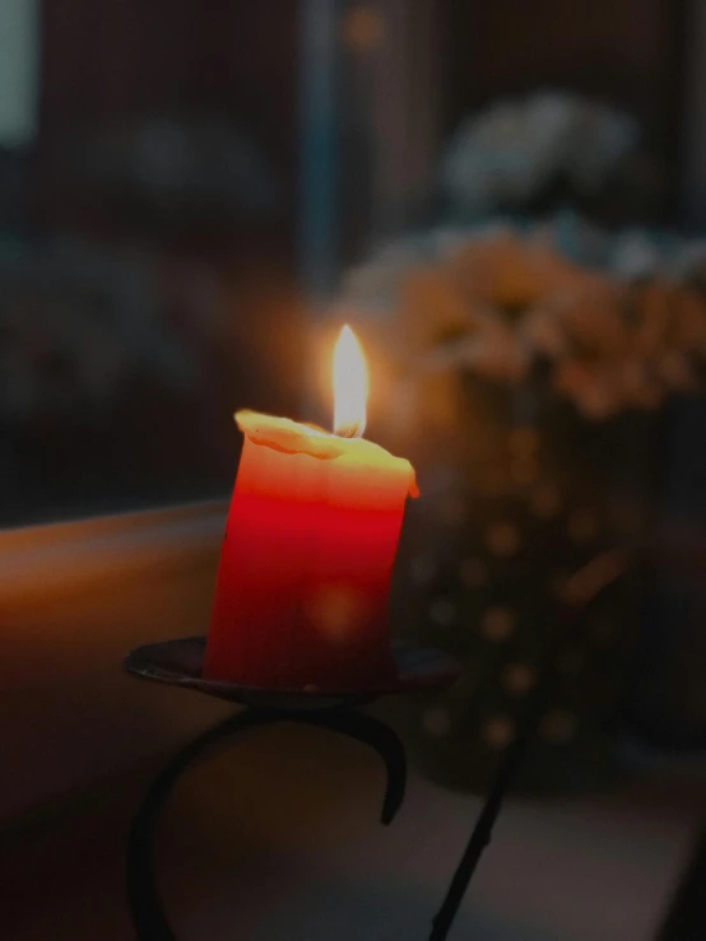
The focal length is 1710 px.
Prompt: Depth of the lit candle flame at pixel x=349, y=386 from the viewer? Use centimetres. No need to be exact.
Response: 47

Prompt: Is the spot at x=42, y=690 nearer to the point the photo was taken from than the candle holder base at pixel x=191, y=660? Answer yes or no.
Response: no

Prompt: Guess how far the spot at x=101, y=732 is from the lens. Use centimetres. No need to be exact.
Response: 60

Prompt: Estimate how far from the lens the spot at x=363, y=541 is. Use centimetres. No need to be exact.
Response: 44

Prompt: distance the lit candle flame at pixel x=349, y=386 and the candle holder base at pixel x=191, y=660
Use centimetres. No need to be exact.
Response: 9

